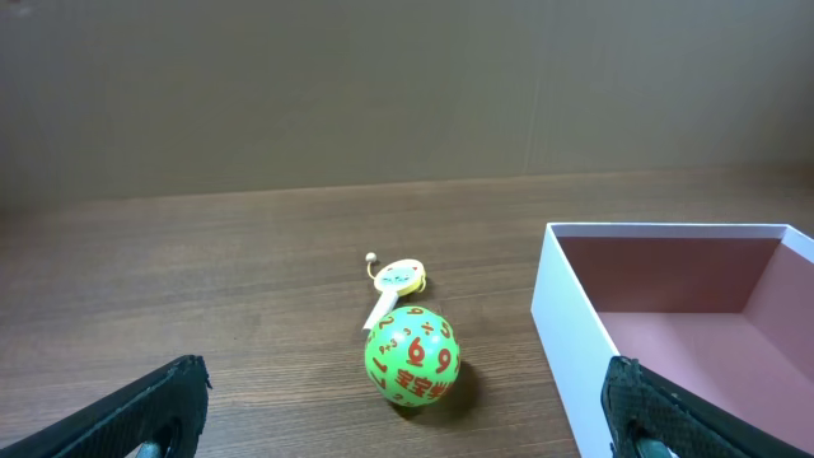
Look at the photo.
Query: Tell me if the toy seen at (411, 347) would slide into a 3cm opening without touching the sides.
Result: no
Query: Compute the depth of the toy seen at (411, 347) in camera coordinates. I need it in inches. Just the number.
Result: 10.1
